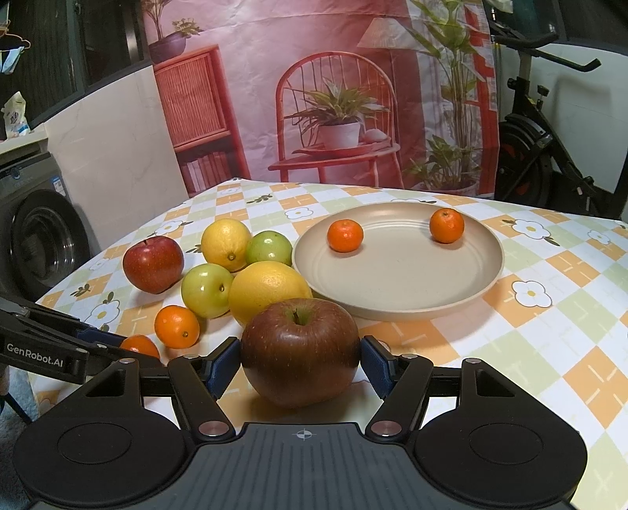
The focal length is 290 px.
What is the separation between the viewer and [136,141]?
1.003 m

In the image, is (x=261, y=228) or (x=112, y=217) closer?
(x=261, y=228)

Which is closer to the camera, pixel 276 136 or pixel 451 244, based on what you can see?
pixel 451 244

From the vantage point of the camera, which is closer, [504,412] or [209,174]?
[504,412]

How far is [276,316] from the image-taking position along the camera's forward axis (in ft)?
0.434

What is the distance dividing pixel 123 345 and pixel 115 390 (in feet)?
0.451

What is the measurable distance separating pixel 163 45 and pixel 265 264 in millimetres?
875

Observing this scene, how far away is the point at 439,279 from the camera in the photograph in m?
0.237

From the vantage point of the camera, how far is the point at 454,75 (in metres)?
0.789

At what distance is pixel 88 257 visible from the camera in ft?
3.432

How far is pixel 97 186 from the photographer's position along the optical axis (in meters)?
1.045

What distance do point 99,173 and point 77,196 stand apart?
6.54 inches

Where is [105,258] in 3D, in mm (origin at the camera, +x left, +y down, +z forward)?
(342, -27, 432)

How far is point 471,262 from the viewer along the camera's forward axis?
0.244 metres

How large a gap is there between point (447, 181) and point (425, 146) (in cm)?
17.9

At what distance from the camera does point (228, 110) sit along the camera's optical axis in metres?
0.766

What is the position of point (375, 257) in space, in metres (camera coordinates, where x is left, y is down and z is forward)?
(-0.074, -0.017, 0.283)

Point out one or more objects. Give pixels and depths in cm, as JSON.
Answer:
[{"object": "dark apple", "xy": [301, 348], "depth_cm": 11.9}, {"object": "plate", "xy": [397, 302], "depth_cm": 22.5}]
